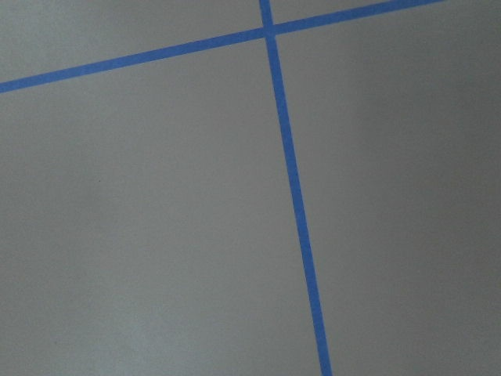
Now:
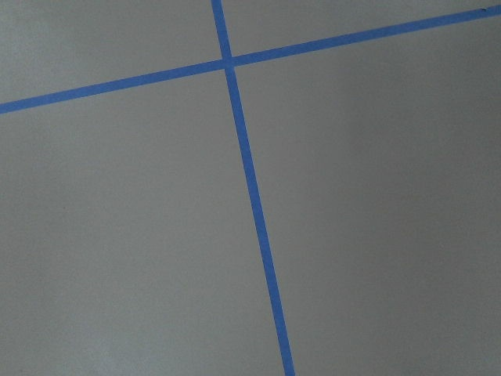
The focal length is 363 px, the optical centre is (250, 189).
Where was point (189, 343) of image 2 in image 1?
[222, 322]
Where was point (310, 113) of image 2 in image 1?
[355, 86]
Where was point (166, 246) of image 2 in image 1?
[201, 222]
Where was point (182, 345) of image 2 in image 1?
[216, 324]
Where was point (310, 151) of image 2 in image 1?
[354, 126]
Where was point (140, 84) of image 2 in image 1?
[177, 54]
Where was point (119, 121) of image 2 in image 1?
[155, 92]
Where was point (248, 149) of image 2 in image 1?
[288, 123]
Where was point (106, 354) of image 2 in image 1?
[139, 330]
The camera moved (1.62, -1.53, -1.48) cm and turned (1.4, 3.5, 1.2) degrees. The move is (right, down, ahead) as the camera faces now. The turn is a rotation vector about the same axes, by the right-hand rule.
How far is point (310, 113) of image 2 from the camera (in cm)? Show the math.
Match in image 1: (355, 86)
Lens distortion: small
Without the rotation = (355, 86) rotated by (-1.4, -3.5, -1.2) degrees = (329, 95)
Shift in x = 329 − 310 = 19 px
Pixels from centre = 329 − 250 = 79 px
Depth = (focal length × move right − pixels from centre × move ahead) / shift = (363 × 1.62 − 79 × (-1.48)) / 19 = (588.06 − (-116.92)) / 19 = 704.98 / 19 = 37.1 cm
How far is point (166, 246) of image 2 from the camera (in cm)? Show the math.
Match in image 1: (201, 222)
Lens distortion: small
Without the rotation = (201, 222) rotated by (-1.4, -3.5, -1.2) degrees = (179, 233)
Shift in x = 179 − 166 = 13 px
Pixels from centre = 179 − 250 = -71 px
Depth = (focal length × move right − pixels from centre × move ahead) / shift = (363 × 1.62 − (-71) × (-1.48)) / 13 = (588.06 − 105.08) / 13 = 482.98 / 13 = 37.2 cm
